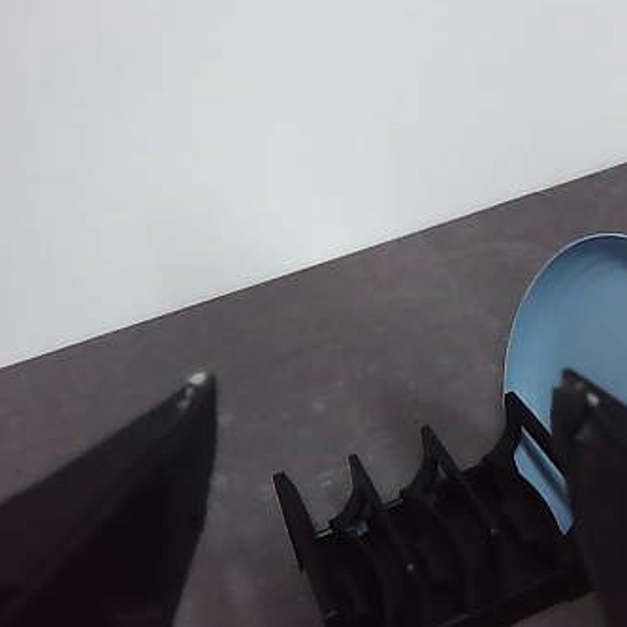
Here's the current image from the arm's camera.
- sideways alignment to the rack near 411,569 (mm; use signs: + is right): +15
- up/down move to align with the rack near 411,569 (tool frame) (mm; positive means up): -306
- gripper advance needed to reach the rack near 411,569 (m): 0.30
